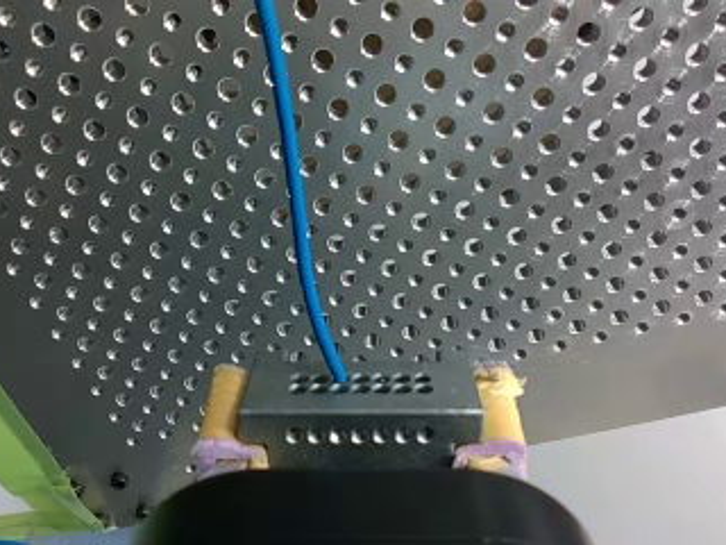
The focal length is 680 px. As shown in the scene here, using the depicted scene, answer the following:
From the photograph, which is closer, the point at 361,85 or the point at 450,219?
the point at 361,85

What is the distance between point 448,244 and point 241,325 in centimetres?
11.0

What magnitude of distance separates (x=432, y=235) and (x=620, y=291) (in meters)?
0.098

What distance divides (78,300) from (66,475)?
13.1 centimetres

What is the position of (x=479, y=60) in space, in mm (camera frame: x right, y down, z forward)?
(46, -84, 274)

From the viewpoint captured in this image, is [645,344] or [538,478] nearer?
[645,344]

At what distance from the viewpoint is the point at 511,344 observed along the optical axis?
0.348 metres

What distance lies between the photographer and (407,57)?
0.274 metres

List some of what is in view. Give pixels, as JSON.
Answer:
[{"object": "dark grey block-shaped connector", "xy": [359, 414]}, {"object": "thin blue cable", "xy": [296, 194]}]

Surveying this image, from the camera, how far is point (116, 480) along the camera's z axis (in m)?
0.400

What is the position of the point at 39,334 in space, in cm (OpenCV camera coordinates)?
(-16.3, 3.1, 34.3)

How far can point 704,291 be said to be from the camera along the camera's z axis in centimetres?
33.7

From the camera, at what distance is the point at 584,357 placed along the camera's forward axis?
0.354 m

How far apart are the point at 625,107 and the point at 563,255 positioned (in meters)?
0.075

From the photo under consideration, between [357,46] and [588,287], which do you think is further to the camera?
[588,287]

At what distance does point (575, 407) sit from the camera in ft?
1.224

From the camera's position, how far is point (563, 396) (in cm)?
36.8

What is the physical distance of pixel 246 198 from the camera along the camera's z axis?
30.2 centimetres
